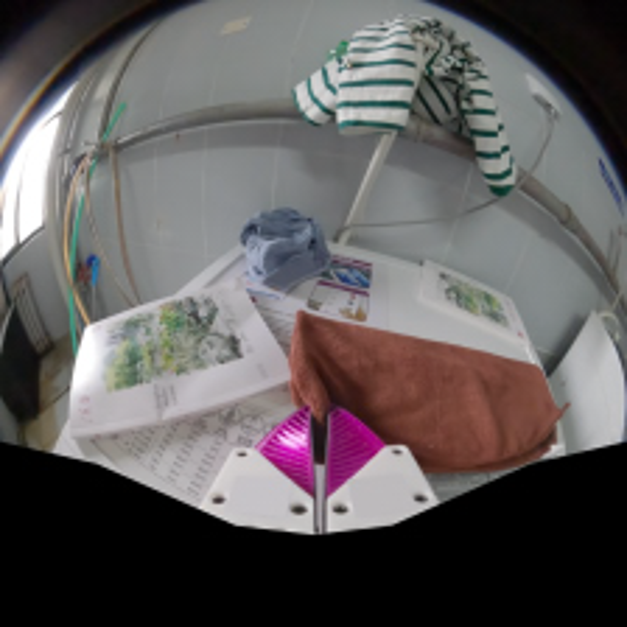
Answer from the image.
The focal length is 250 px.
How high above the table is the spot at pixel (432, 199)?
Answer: It's 14.2 cm up.
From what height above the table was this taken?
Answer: It's 18.7 cm up.
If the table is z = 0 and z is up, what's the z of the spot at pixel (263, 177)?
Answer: It's 11.4 cm up.
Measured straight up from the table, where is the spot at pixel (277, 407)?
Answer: Its height is 0.0 cm.
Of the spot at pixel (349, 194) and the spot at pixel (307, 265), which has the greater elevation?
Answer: It's the spot at pixel (349, 194).
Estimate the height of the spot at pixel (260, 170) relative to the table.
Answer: It's 13.1 cm up.
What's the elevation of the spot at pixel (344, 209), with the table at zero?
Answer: It's 7.0 cm up.
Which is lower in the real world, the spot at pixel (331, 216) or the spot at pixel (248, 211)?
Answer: It's the spot at pixel (248, 211).
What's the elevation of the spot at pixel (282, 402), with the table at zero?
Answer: Its height is 0.0 cm.
